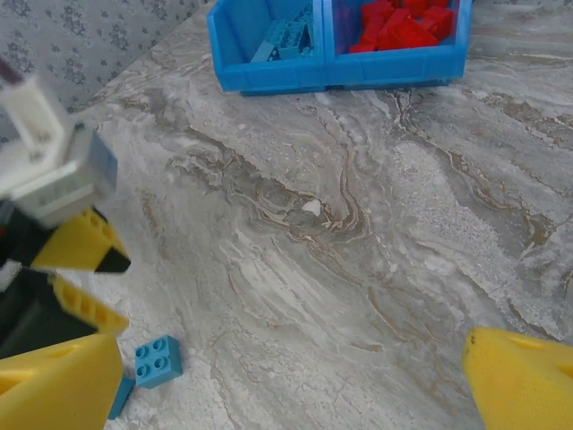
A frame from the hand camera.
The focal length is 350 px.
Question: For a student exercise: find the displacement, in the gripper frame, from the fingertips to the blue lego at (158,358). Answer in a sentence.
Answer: In gripper coordinates, the offset from the fingertips to the blue lego at (158,358) is 10.8 centimeters left, 15.8 centimeters down and 14.1 centimeters forward.

